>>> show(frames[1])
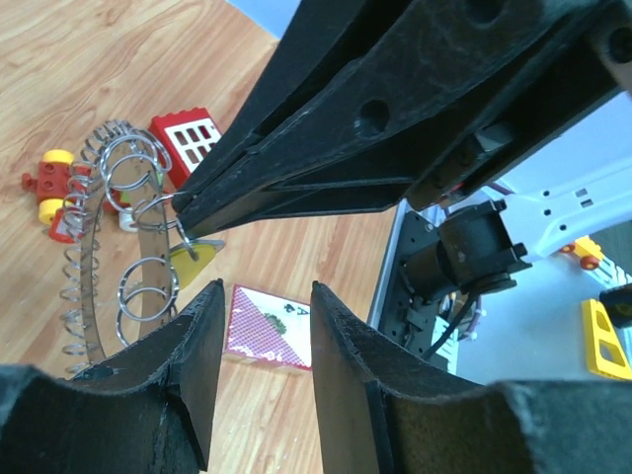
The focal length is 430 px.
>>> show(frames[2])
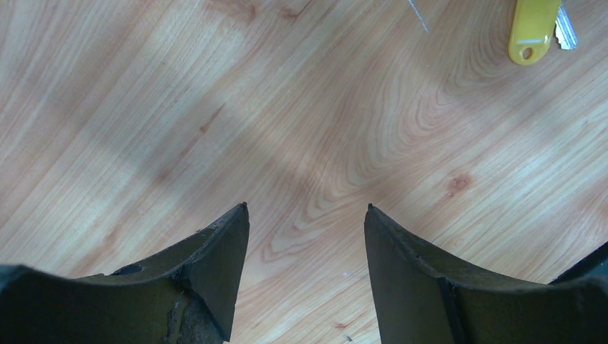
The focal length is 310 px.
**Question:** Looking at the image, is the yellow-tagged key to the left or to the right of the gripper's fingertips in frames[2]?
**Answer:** right

